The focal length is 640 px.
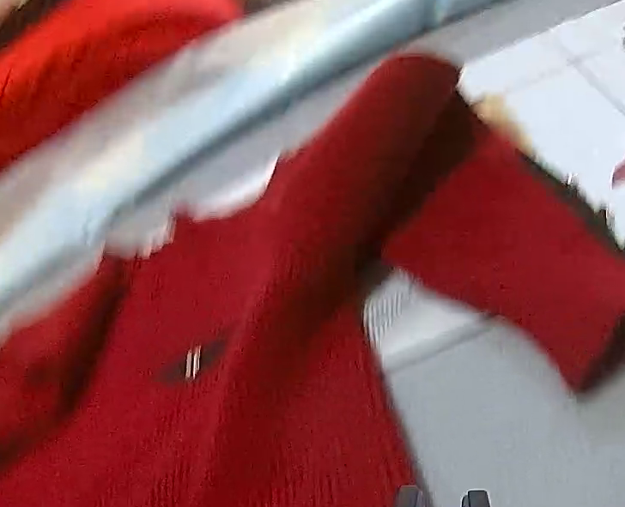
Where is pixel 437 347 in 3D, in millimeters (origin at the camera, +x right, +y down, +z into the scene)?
(66, 50, 337)

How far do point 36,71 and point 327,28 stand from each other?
16.46 inches

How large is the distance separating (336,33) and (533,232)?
47.5cm

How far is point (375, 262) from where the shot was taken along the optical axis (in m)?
0.418

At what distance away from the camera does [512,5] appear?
627 mm

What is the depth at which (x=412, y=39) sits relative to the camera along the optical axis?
0.682 metres

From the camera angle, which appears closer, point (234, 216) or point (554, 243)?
point (554, 243)

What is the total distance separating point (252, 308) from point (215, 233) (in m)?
0.172

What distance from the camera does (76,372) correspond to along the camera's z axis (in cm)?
51.2

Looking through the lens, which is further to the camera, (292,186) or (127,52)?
(127,52)

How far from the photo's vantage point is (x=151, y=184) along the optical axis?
778 millimetres

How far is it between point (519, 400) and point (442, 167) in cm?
19.1

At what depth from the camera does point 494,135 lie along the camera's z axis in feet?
1.410

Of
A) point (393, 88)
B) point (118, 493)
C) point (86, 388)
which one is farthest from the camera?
point (86, 388)

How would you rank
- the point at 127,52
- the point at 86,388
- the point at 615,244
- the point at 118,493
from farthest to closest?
1. the point at 127,52
2. the point at 86,388
3. the point at 118,493
4. the point at 615,244

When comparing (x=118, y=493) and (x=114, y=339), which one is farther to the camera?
(x=114, y=339)

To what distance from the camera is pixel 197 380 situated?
42.2 centimetres

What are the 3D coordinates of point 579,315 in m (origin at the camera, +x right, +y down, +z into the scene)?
(0.122, 0.027, 0.278)

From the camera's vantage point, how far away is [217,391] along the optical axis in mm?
380

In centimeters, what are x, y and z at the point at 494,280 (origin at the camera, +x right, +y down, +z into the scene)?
(9.5, 1.4, 32.9)

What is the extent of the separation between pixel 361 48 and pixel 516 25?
18.0 cm

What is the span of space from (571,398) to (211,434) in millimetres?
202

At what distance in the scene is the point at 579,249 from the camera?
12.37 inches
